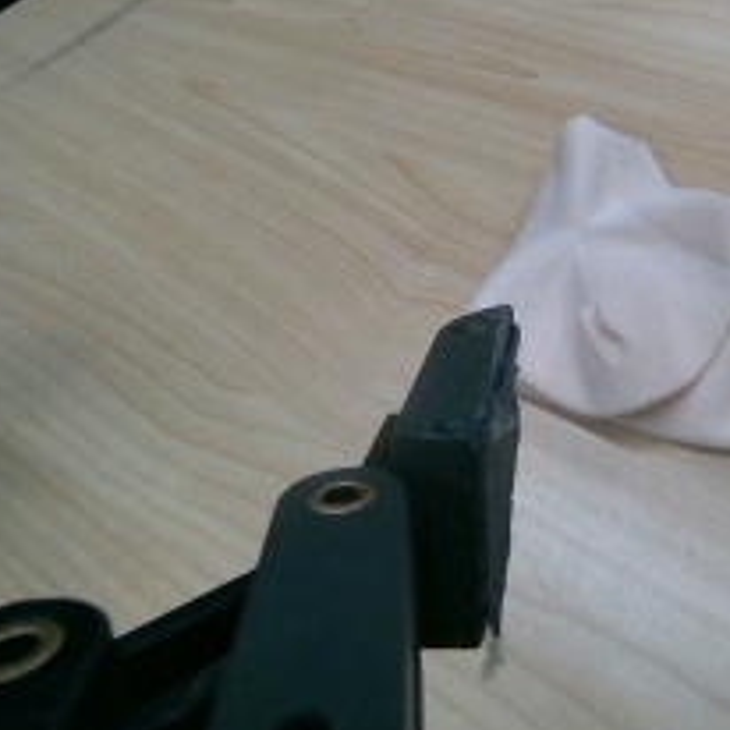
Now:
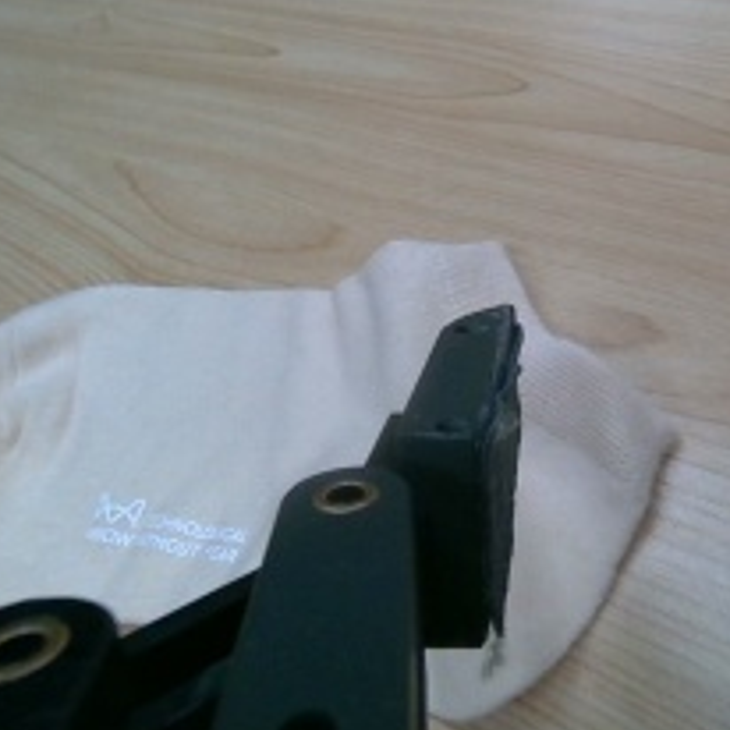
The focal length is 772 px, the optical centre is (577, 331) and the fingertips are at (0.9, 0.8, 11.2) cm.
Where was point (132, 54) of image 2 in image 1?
[389, 58]
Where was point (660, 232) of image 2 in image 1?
out of view
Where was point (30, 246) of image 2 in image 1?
[310, 214]
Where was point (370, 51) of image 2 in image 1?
[627, 87]
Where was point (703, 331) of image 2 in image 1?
out of view
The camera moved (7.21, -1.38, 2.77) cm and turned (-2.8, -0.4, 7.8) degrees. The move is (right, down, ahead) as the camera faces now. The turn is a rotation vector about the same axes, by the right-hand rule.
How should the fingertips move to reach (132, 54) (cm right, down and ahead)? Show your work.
Match in image 1: (389, 58)
Lens distortion: small
Corrected for the turn = (389, 58) rotated by (2.8, 0.4, -7.8) degrees = (353, 44)
Shift in x = 353 - 132 = 221 px
Pixels from centre = 353 - 577 = -224 px
Depth = (focal length · move right - pixels from centre · move ahead) / shift = (772 · 7.21 - (-224) · 2.77) / 221 = (5566.12 - (-620.48)) / 221 = 6186.6 / 221 = 28.0 cm
Right of the camera ≈ -16.3 cm
Down from the camera ≈ -10.1 cm
From the fingertips = (right, down, depth) - fingertips = (-16.3, -10.1, 28.0) - (0.9, 0.8, 11.2) = (-17.2, -10.9, 16.8) cm
Between the fingers? no
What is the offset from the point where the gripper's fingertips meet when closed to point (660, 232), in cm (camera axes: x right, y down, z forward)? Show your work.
Match in image 1: out of view, so can't triangulate
Depth by eye ≈ 17.5 cm
Right of the camera = (x - centre x) · depth / focal length = (660 - 577) · 17.5 / 772 = 1.9 cm
Down from the camera = (y - centre y) · depth / focal length = (232 - 331) · 17.5 / 772 = -2.2 cm
From the fingertips = (right, down, depth) - fingertips = (1.9, -2.2, 17.5) - (0.9, 0.8, 11.2) = (1.0, -3.0, 6.3) cm
Between the fingers? no
